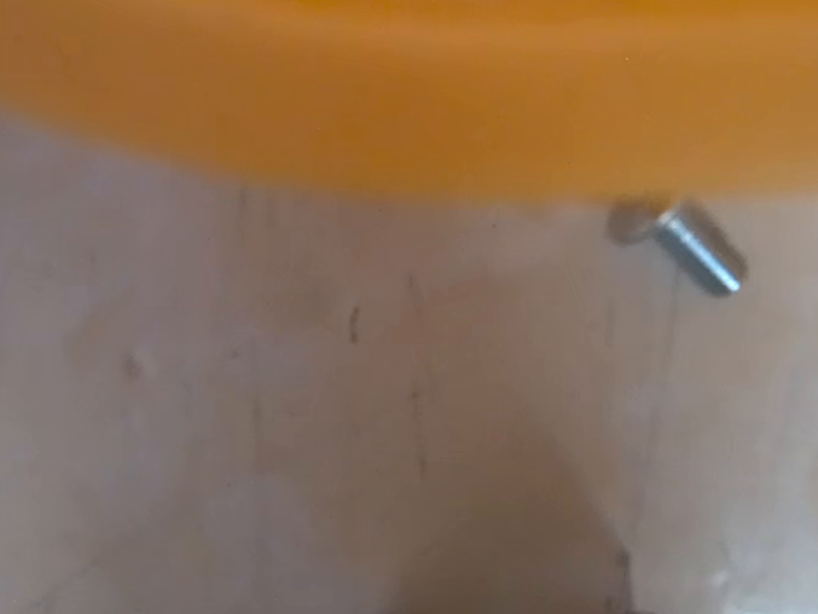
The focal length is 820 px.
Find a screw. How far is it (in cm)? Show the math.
Pixel: (668, 221)
Opposite edges: (620, 202), (747, 273)
Apparent span = sqrt((747 - 620)^2 + (273 - 202)^2) = 145 px
Real span ≈ 1.7 cm
Distance = focal length * real span / apparent span = 820 * 1.7 / 145 = 9.6 cm
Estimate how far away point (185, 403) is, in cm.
9.5
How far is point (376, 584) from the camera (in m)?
0.098
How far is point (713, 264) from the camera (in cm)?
9.4
